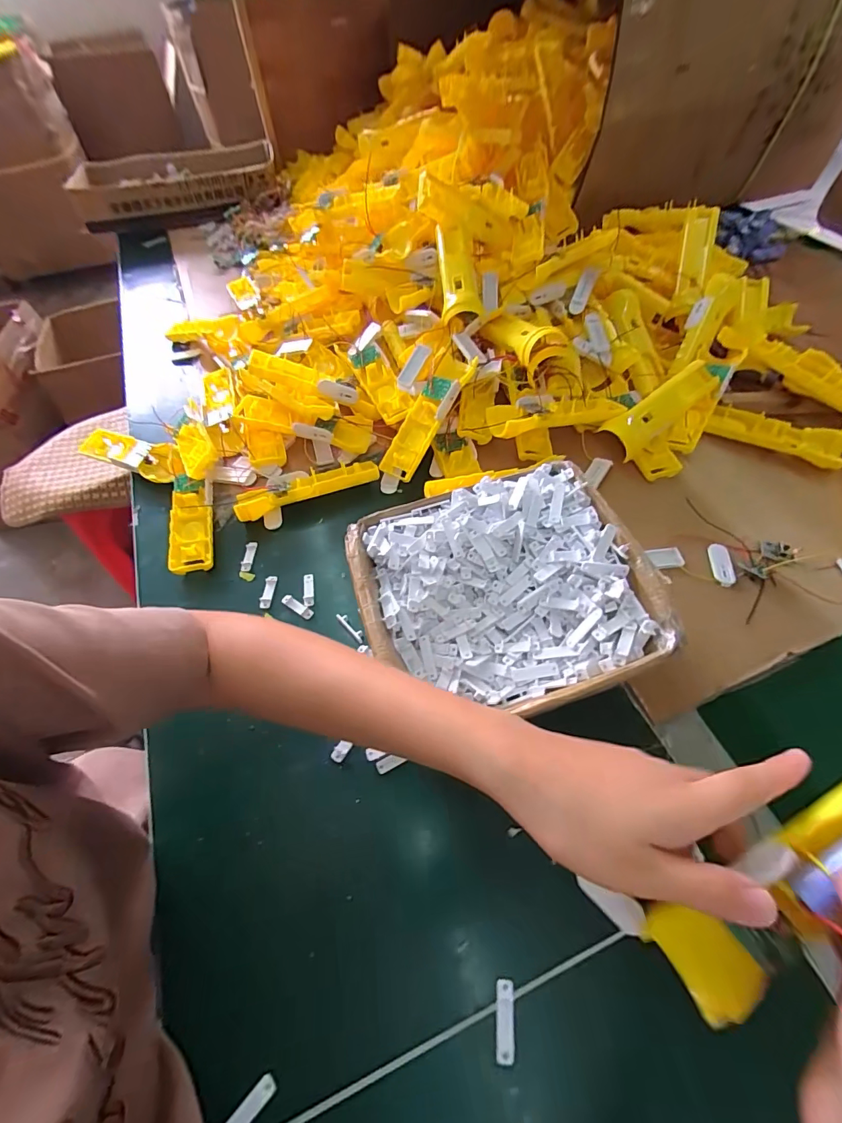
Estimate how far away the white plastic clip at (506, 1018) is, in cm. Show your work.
Edges: (505, 978), (504, 1067)
Physical size: about 5.5 cm
Size in pixels = sqrt((505 - 504)^2 + (1067 - 978)^2) = 89 px
Focal length: about 440 px
Distance from the camera = focal length * physical size / size in pixels = 440 * 5.5 / 89 = 27.2 cm
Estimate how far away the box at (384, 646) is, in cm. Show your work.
Edges: (355, 602), (672, 604)
Physical size: about 28.1 cm
Size in pixels = sqrt((672 - 355)^2 + (604 - 602)^2) = 317 px
Distance from the camera = focal length * physical size / size in pixels = 440 * 28.1 / 317 = 39.0 cm
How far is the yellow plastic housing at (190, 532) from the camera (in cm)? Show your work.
Edges: (189, 491), (189, 573)
Physical size: about 9.1 cm
Size in pixels = 573 - 491 = 82 px
Distance from the camera = focal length * physical size / size in pixels = 440 * 9.1 / 82 = 48.8 cm
